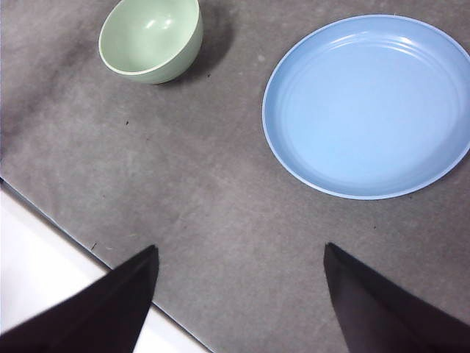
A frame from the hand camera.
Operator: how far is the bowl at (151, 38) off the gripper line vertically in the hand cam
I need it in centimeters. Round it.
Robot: About 8 cm up.
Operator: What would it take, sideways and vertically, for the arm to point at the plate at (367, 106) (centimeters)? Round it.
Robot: I'd say 13 cm to the right and 1 cm up.
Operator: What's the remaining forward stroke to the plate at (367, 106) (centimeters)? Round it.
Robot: Looks like 24 cm.
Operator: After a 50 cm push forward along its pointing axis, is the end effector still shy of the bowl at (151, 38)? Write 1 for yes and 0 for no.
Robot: 0
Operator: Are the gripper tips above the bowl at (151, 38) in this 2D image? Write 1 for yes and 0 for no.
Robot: 0.
